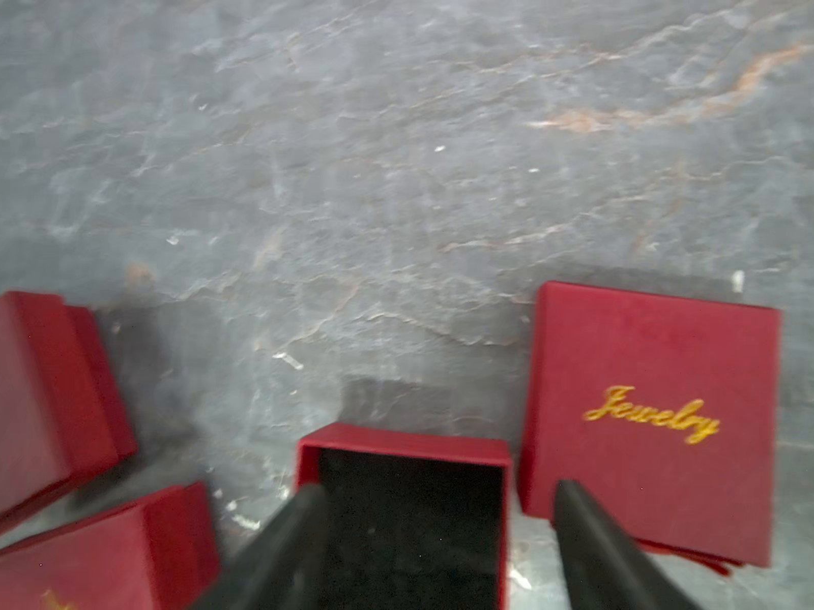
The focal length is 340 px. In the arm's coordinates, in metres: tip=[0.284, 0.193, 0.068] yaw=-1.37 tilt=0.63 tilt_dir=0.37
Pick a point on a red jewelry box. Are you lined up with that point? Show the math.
Red jewelry box: at (44, 418)
Going straight down, the gripper lands at: (457, 449)
Offset right in the image ≈ -0.171 m
Offset up in the image ≈ 0.012 m
Image right, in the arm's axes = (cos(yaw), sin(yaw)) = (cos(-1.37), sin(-1.37)) = (0.199, -0.980)
Image up, in the arm's axes = (-sin(yaw), cos(yaw)) = (0.980, 0.199)
Move = offset right × image right + offset up × image up = -0.171 × (0.199, -0.980) + 0.012 × (0.980, 0.199) = (-0.022, 0.170) m
Goal = tip + move = (0.284, 0.193) + (-0.022, 0.170) = (0.262, 0.363) m
Length of the move = √((-0.022)² + 0.170²) = 0.171 m
Lined up (within 0.02 m)? 0.171 ≥ 0.02, so no
